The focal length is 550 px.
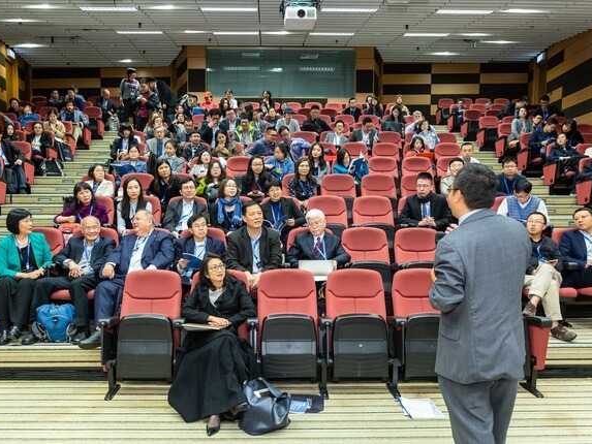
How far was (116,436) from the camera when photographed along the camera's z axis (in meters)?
2.91

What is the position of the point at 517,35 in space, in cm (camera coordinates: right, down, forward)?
(479, -404, 1205)

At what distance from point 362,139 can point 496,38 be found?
19.8 feet

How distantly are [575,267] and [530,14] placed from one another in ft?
24.9

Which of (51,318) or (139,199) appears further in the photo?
(139,199)

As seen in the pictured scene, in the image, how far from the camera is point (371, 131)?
27.6 ft

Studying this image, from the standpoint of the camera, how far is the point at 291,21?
29.5 ft

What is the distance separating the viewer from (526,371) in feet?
12.0

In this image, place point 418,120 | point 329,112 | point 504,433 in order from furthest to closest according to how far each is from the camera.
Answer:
point 329,112 → point 418,120 → point 504,433

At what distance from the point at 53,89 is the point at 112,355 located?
13352 millimetres

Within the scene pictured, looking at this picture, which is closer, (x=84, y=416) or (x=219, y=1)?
(x=84, y=416)

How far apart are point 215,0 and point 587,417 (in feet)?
27.4

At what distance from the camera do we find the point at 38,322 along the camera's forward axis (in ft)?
12.9

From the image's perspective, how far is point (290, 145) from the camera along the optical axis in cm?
761

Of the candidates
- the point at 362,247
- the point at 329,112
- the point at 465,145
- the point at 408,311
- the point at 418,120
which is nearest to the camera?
the point at 408,311

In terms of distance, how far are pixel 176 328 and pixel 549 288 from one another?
105 inches

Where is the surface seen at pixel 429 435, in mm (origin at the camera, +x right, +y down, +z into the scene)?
(715, 1147, 2970)

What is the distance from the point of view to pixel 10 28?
10.9 m

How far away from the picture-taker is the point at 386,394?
3.55 meters

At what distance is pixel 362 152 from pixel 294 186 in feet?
6.16

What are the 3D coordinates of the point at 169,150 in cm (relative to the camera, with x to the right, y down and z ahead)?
(-157, -89, 676)

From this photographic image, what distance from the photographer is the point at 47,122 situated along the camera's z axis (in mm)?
8892

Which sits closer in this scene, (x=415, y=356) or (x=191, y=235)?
(x=415, y=356)
